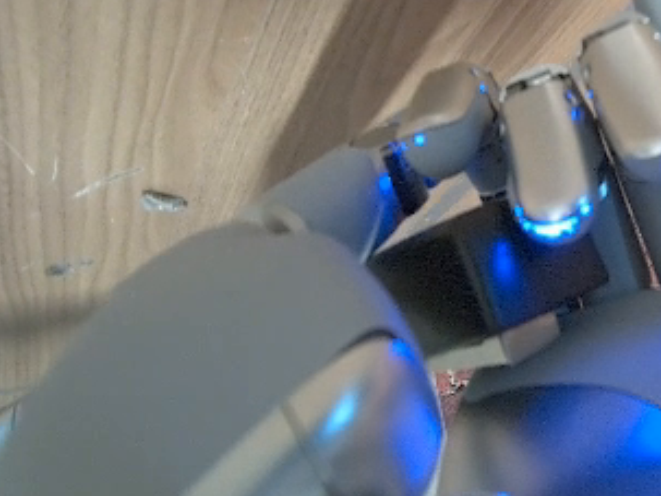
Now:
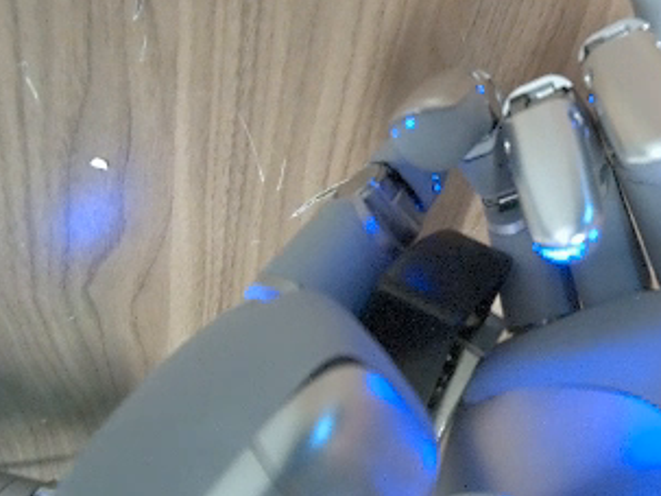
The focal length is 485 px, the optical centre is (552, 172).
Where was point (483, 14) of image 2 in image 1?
[269, 51]
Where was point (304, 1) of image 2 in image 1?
[62, 46]
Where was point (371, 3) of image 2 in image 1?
[143, 46]
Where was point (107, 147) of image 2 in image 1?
out of view
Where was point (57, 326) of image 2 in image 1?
out of view
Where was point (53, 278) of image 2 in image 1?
out of view
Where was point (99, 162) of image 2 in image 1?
out of view
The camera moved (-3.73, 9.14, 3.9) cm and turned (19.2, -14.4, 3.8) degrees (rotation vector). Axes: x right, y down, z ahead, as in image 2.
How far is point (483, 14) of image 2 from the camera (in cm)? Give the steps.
Same point in image 1: (269, 51)
Lens distortion: small, but non-square pixels can throw off triangulation
Depth: about 19.2 cm
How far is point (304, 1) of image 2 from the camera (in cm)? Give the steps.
Same point in image 1: (62, 46)
Lens distortion: small, but non-square pixels can throw off triangulation
Depth: about 17.4 cm
